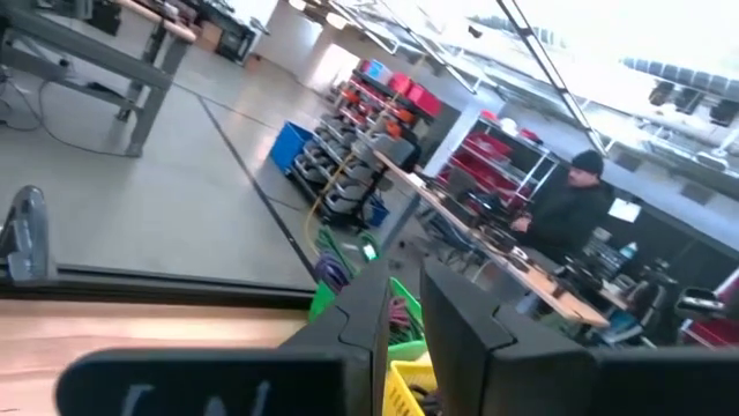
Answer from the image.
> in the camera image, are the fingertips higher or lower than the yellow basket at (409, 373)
higher
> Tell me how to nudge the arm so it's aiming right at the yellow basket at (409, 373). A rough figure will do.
0.02 meters right and 0.21 meters down
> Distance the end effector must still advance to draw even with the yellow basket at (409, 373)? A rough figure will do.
0.19 meters
